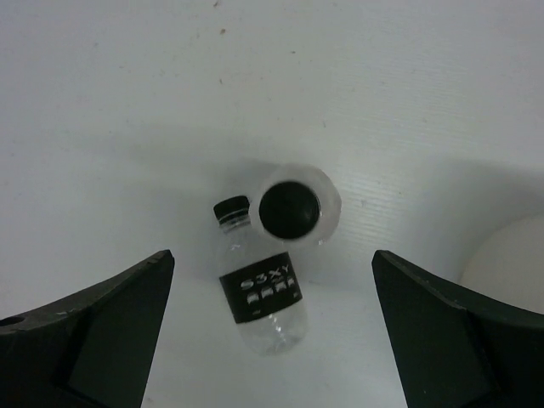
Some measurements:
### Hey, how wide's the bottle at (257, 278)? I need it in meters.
0.058 m

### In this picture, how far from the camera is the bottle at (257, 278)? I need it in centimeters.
26.0 cm

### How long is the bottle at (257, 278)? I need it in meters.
0.133 m

